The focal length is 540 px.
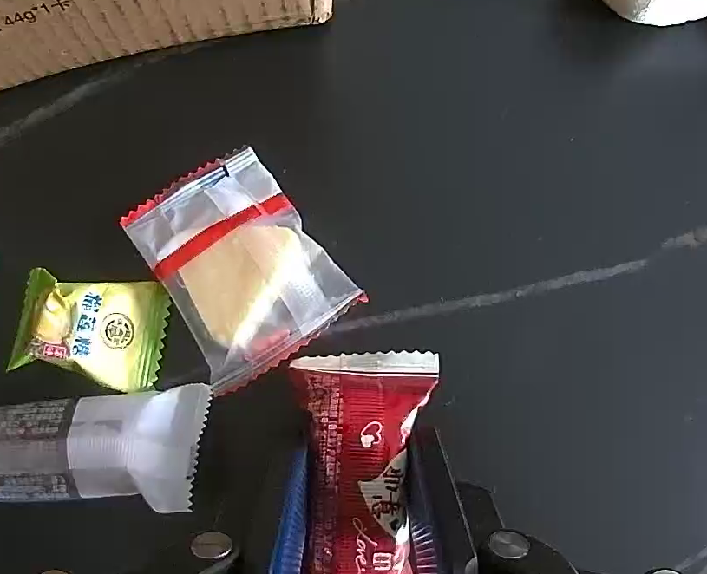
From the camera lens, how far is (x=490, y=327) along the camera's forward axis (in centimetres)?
13.6

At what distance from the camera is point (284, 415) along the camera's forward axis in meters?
0.131

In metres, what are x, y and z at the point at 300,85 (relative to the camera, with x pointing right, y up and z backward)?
(-0.017, 0.063, -0.158)

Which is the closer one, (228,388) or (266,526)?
(266,526)

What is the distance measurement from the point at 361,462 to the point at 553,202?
0.091 m

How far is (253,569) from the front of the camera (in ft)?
0.236

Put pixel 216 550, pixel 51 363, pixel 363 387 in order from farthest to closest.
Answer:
1. pixel 51 363
2. pixel 363 387
3. pixel 216 550

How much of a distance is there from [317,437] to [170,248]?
64 mm

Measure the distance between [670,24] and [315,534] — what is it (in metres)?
0.216

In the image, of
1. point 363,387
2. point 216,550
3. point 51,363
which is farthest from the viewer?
point 51,363

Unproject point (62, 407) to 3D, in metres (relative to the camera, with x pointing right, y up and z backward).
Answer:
(-0.076, -0.031, -0.122)

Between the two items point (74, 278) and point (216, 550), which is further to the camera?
point (74, 278)

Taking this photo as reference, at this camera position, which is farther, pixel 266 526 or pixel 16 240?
pixel 16 240

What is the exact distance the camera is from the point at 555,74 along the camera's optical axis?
0.159 m

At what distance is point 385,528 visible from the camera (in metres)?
0.106

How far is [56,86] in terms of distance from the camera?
0.162 metres

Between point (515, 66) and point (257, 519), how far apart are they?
0.499ft

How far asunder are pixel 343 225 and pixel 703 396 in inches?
4.54

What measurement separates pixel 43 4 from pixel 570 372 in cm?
18.7

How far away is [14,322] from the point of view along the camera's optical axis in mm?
139

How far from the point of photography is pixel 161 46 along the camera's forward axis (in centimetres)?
16.0

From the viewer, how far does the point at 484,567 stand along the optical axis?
7.2 cm

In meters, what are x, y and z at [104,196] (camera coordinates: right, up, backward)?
(-0.076, 0.028, -0.149)
